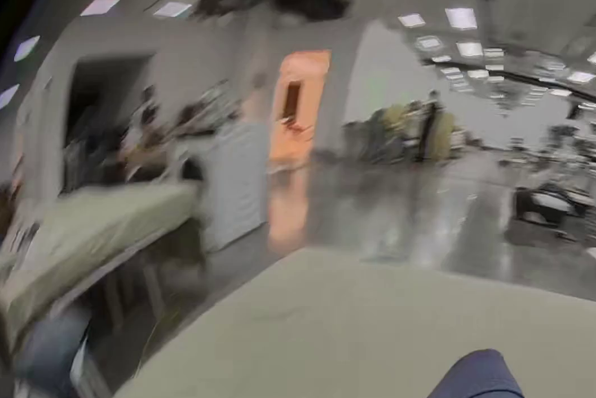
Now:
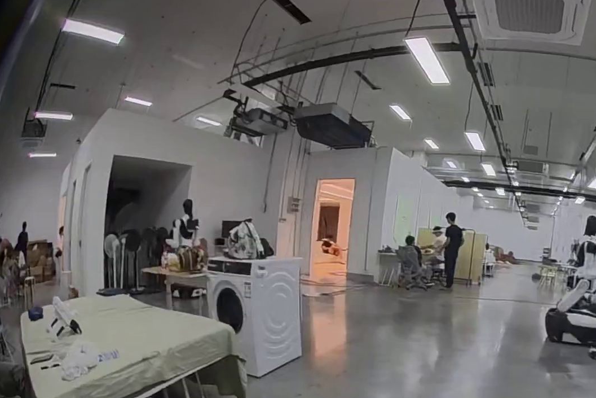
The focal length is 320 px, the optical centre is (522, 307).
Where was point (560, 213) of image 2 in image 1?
[533, 103]
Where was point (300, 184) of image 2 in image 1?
[268, 59]
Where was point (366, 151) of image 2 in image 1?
[343, 23]
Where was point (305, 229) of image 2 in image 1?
[270, 105]
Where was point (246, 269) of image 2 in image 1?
[212, 134]
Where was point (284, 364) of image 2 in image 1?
[245, 235]
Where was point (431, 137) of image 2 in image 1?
[414, 12]
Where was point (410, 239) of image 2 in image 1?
[380, 113]
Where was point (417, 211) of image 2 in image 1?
[388, 88]
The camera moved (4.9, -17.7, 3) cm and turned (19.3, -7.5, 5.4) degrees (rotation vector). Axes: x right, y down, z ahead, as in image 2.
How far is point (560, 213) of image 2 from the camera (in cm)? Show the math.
Same point in image 1: (533, 103)
Lens distortion: too large to triangulate
Depth ≈ 782.8 cm
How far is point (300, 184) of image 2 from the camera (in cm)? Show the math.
Same point in image 1: (268, 59)
Lens distortion: too large to triangulate
Depth ≈ 601.7 cm
